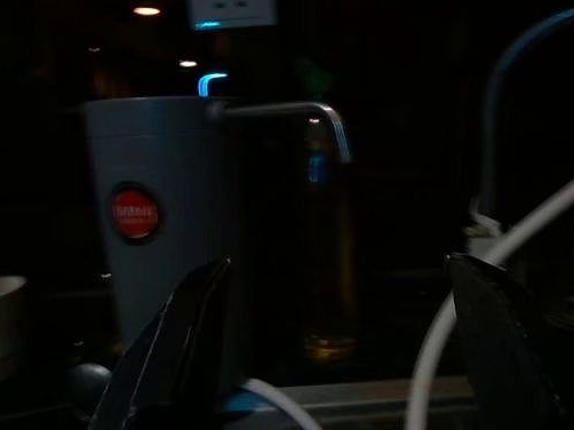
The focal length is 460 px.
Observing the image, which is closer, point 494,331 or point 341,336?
point 494,331

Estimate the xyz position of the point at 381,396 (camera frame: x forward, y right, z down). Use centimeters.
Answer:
(40.0, 8.2, 15.6)

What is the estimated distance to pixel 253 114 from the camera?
1.084 ft

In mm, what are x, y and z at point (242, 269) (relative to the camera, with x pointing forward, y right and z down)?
(382, -35, 44)

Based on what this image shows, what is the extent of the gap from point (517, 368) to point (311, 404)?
1.152ft

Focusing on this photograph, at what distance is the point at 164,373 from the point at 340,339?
38.3cm

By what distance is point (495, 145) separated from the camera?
41.0 centimetres

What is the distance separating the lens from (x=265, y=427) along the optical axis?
385mm

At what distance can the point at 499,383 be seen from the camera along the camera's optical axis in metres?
0.082

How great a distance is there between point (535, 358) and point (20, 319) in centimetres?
46.2

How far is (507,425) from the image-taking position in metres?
0.079

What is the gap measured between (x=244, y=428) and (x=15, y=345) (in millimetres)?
221

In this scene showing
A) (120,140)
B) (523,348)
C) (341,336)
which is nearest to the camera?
(523,348)

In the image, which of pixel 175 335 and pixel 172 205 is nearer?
pixel 175 335

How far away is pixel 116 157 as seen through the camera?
339mm

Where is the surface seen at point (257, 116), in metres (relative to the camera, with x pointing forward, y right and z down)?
(0.329, -0.020, -0.071)

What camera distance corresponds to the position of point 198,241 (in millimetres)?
352

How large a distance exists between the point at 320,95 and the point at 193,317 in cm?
34.9

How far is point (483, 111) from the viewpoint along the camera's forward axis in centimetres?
40.4

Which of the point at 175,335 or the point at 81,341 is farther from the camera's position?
the point at 81,341

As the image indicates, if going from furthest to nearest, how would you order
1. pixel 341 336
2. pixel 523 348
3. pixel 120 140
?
pixel 341 336 → pixel 120 140 → pixel 523 348

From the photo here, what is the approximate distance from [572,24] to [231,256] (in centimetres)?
32.8

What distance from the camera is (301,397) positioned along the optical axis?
0.402 m
